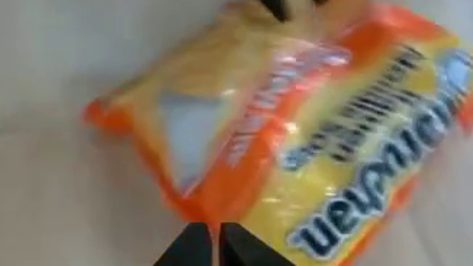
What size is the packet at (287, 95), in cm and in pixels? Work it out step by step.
Physical size ≈ 9.7 cm
Edge pixels: (213, 25), (403, 204)
Apparent size = √((403 - 213)² + (204 - 25)²) = 261 px
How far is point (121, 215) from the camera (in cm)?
18.7
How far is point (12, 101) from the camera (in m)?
0.208
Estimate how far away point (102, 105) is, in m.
0.199
